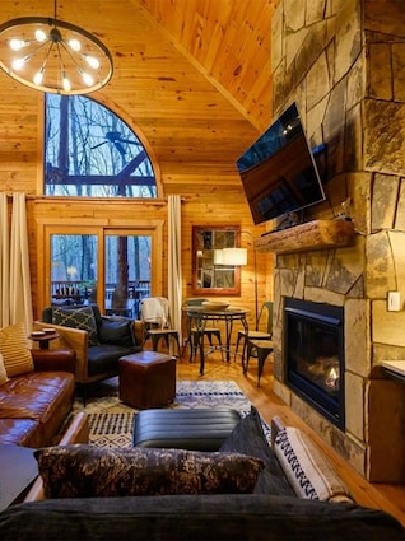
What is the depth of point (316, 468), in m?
1.110
